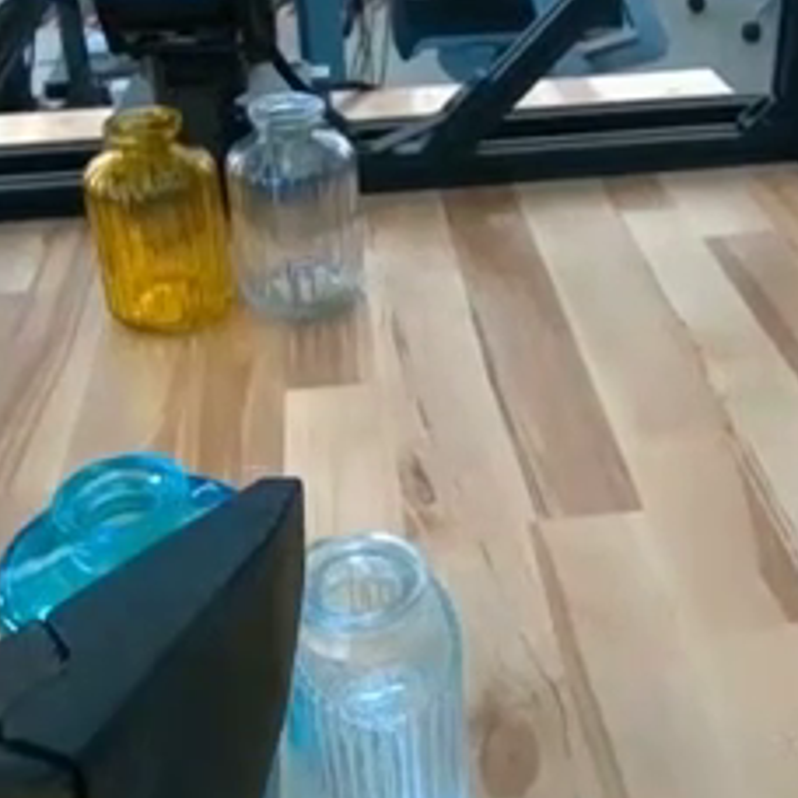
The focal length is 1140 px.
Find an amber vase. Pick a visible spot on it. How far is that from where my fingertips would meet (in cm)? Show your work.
Where the fingertips would meet: pixel (574, 533), depth ~ 11.0 cm
Amber vase: pixel (155, 183), depth ~ 51.4 cm
Forward = object depth - fingertip depth = 51.4 - 11.0 = 40.4 cm
Right of the fingertips ~ -15.2 cm
Down from the fingertips ~ -8.8 cm
Distance = sqrt(forward**2 + right**2 + down**2) = sqrt(40.4**2 + (-15.2)**2 + (-8.8)**2) = 44.1 cm
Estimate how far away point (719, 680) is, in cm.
34.9
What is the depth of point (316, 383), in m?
0.501
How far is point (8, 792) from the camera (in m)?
0.051
